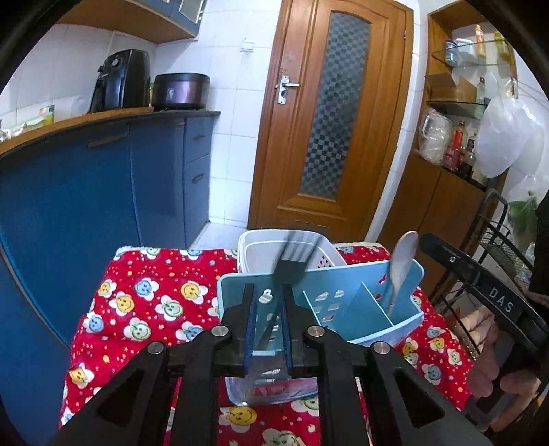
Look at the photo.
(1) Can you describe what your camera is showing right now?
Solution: A gripper holds a dark utensil over a light blue divided caddy on a red floral tablecloth, with blue cabinets and a brown door behind.
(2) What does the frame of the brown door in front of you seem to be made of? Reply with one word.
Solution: Wood
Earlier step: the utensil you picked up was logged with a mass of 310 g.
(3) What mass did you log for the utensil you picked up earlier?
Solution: The logged mass was 310 g.
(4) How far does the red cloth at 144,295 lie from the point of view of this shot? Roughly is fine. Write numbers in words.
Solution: Twenty-six centimetres.
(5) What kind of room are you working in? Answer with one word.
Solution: Kitchen
